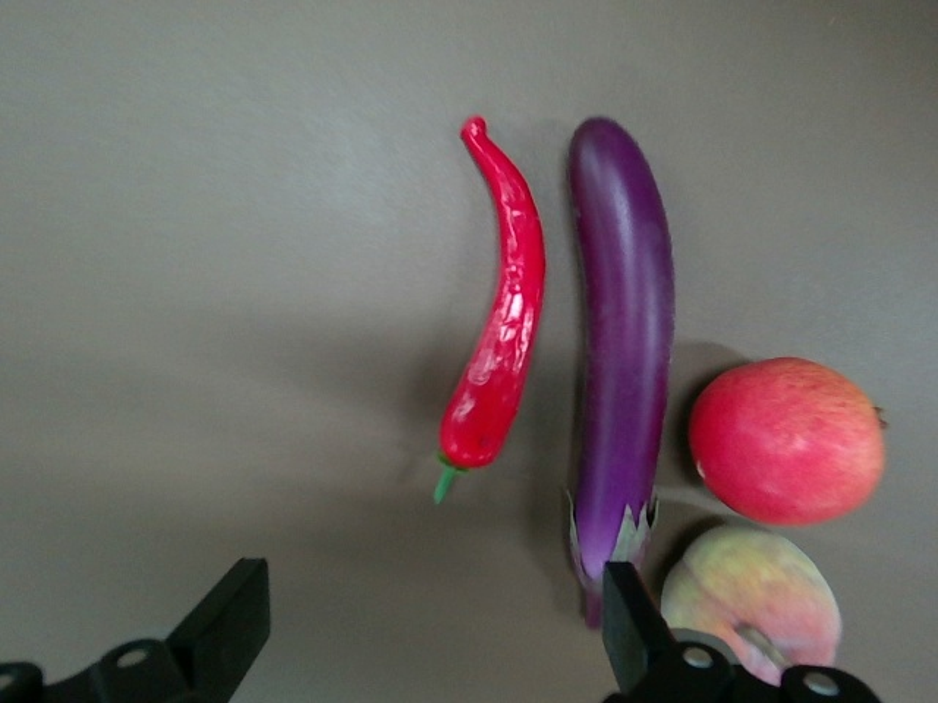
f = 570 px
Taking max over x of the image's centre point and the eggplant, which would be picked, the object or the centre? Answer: The object.
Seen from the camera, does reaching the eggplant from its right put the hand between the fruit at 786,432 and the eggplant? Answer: Yes.
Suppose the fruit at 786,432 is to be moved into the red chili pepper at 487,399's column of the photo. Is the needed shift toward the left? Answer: Yes.
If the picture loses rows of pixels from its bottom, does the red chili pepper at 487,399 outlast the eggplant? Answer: No.
